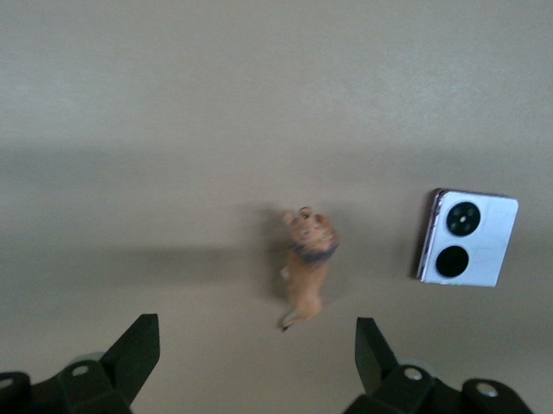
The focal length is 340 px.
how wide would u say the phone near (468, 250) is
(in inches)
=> Close to 3.0 in.
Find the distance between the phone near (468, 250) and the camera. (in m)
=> It's about 0.297 m away.
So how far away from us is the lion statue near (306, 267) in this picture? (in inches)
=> About 9.5 in from the camera.
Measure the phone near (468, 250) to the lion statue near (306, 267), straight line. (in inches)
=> It comes to 6.3 in.
